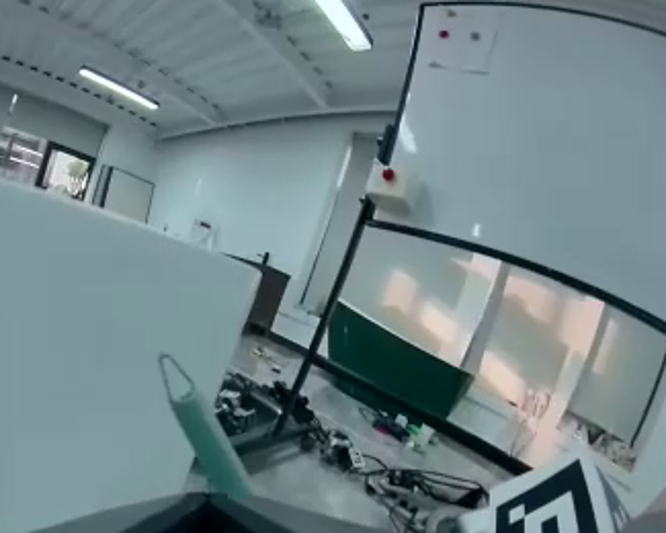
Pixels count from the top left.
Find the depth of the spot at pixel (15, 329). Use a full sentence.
The distance between the lens and the spot at pixel (15, 329) is 16.2 centimetres.
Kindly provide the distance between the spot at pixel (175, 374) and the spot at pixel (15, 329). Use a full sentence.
The estimated distance from the spot at pixel (15, 329) to the spot at pixel (175, 374) is 20.8 centimetres.
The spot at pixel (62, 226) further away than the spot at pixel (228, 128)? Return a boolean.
false
